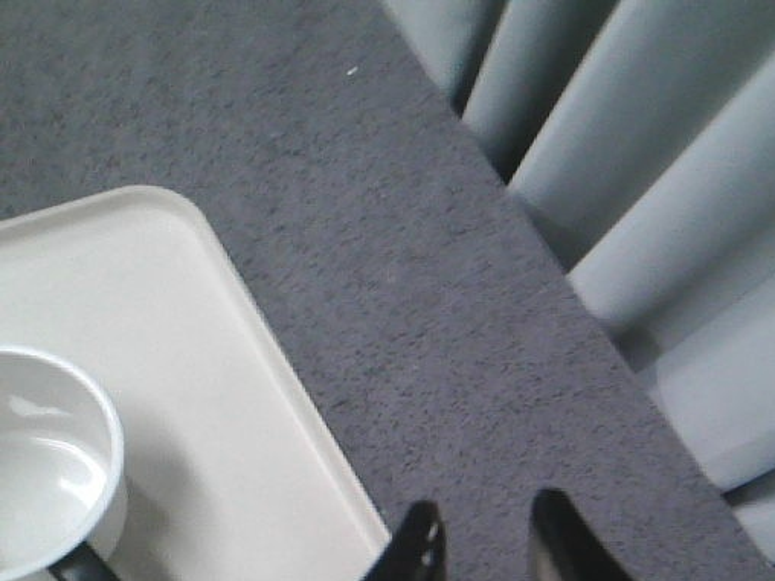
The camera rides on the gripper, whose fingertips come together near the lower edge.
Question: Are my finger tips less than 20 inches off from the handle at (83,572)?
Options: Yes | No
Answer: Yes

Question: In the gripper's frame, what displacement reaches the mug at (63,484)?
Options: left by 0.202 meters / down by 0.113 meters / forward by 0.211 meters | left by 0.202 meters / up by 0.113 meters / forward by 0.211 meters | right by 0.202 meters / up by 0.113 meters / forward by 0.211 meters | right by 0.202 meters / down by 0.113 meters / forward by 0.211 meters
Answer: left by 0.202 meters / down by 0.113 meters / forward by 0.211 meters

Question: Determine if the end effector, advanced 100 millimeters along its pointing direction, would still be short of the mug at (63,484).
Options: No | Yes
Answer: Yes

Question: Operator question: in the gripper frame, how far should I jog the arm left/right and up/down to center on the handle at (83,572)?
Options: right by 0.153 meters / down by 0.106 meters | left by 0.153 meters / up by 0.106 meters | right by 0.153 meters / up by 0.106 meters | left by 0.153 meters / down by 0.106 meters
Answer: left by 0.153 meters / down by 0.106 meters

